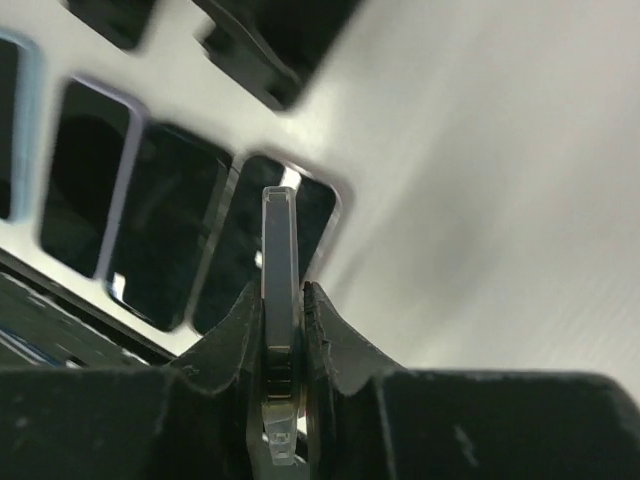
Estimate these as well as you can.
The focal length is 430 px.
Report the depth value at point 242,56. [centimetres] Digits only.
25.7
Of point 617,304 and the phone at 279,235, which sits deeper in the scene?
point 617,304
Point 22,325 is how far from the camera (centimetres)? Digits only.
38.7
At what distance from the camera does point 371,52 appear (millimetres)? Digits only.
246
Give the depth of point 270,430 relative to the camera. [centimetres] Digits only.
11.0
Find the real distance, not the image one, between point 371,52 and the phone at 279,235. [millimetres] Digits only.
159
